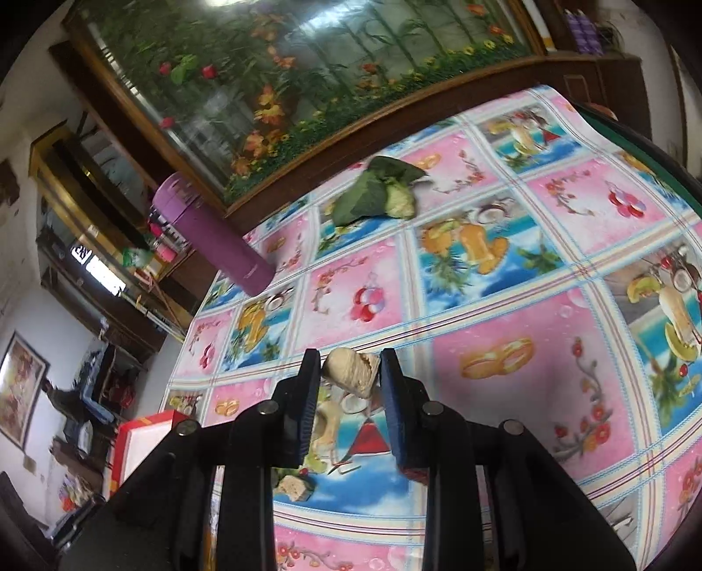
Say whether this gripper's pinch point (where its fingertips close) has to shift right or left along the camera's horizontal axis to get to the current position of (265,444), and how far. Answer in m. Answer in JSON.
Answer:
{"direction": "left", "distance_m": 0.024}

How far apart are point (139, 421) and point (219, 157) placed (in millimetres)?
1305

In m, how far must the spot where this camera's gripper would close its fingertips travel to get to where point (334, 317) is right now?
0.148

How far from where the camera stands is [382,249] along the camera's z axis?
0.305 m

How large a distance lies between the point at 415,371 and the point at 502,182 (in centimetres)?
23.5

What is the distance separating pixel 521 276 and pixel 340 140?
3.470 ft

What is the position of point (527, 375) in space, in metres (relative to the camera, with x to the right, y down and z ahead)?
(0.113, 0.054, 0.137)

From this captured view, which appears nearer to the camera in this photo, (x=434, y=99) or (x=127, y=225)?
(x=434, y=99)

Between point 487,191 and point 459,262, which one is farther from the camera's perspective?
point 487,191

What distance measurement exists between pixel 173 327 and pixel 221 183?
1472 mm

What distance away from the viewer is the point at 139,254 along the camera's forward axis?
5.025 ft

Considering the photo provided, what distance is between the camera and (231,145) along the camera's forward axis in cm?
113.2

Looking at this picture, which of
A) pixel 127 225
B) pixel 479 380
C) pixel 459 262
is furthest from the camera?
pixel 127 225

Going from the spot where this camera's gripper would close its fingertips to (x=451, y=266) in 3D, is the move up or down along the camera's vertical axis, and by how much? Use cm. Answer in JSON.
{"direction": "up", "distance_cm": 5.7}

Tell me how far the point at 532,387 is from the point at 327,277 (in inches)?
10.05

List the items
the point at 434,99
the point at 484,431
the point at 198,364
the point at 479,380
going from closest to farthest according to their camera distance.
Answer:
the point at 484,431
the point at 479,380
the point at 198,364
the point at 434,99

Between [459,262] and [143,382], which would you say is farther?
[143,382]

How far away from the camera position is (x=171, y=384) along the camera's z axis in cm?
38.3

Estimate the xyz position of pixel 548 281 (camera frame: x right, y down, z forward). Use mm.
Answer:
(152, -6, 164)

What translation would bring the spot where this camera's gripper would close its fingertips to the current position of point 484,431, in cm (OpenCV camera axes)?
(4.2, 0.9, -6.0)

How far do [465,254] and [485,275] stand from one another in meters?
0.034

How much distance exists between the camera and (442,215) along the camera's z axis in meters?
0.283

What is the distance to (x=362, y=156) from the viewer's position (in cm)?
106.9

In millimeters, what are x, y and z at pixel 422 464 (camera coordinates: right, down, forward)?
(22, 50, 64)

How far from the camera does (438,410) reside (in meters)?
0.076

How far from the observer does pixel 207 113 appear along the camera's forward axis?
995 millimetres

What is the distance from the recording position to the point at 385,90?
35.57 inches
